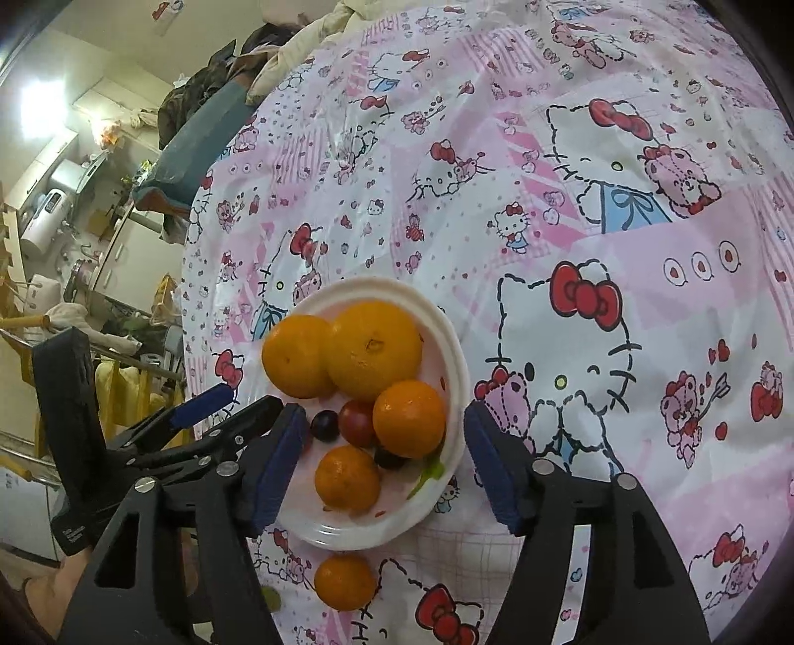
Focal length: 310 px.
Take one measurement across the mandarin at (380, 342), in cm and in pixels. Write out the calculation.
Physical size: about 6.2 cm
Edges: (328, 372), (414, 323)
Size in pixels = sqrt((414 - 328)^2 + (372 - 323)^2) = 99 px
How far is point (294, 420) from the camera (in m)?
0.11
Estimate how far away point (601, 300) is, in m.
0.13
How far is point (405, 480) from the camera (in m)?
0.17
